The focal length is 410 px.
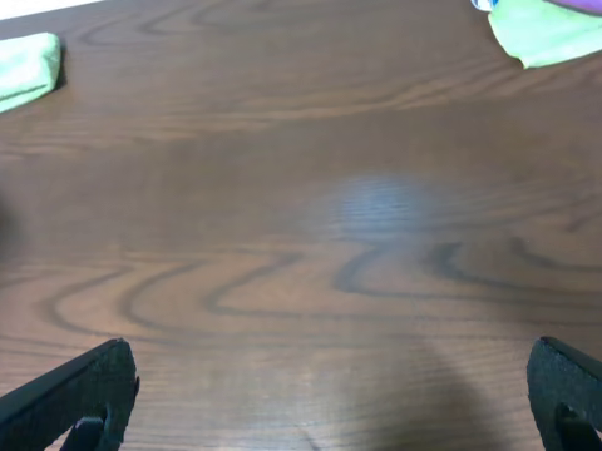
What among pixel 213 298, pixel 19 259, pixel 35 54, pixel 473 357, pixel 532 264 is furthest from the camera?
pixel 35 54

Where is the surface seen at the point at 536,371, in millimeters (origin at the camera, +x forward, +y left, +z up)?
(88, -53, -33)

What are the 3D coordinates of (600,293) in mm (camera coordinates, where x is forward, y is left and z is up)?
(337, -261, -60)

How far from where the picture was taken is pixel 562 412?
0.253 ft

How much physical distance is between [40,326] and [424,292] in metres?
0.41

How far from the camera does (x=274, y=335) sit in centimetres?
39.0

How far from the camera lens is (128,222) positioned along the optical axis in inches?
19.45

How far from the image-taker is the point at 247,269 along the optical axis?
428 millimetres

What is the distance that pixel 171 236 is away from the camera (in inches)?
18.50

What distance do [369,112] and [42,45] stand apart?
1.753ft

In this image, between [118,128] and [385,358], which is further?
[118,128]

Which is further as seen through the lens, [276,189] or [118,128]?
[118,128]

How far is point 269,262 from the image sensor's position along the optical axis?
0.43 m

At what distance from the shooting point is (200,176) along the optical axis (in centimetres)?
50.0

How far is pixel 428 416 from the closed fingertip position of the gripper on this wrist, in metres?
0.28

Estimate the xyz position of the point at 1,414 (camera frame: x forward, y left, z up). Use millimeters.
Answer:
(66, 47, -30)

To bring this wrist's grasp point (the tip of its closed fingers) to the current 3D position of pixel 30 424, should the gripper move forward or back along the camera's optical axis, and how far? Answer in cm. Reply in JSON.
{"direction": "back", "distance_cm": 2.5}

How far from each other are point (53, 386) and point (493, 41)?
567 millimetres

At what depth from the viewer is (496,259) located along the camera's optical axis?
37.2 centimetres

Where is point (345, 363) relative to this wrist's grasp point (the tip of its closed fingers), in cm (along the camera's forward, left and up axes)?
(26.7, -3.5, -8.9)

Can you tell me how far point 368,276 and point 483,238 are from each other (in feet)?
0.39

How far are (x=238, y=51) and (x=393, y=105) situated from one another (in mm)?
251

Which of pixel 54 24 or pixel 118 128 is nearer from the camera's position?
pixel 118 128

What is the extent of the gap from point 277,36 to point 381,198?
12.31 inches

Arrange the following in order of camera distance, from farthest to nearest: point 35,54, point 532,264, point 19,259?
point 35,54 > point 19,259 > point 532,264

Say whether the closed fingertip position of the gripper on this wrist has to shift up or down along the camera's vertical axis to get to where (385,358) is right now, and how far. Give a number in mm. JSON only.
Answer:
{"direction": "down", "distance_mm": 84}

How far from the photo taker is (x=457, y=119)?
452 mm
